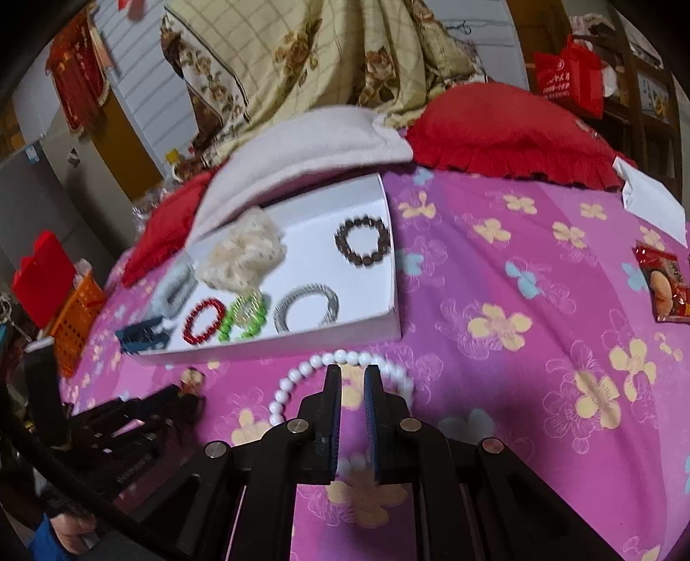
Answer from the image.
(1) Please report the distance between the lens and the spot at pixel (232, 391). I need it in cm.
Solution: Somewhere near 19.8 cm.
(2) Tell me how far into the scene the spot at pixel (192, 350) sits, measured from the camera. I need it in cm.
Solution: Looks like 20.8 cm.
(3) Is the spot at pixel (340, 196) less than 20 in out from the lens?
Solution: Yep
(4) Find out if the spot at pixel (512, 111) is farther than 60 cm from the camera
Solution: Nope
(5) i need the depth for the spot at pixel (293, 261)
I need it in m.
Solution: About 0.282 m.
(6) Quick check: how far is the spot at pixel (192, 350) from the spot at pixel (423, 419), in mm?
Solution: Just about 198 mm.
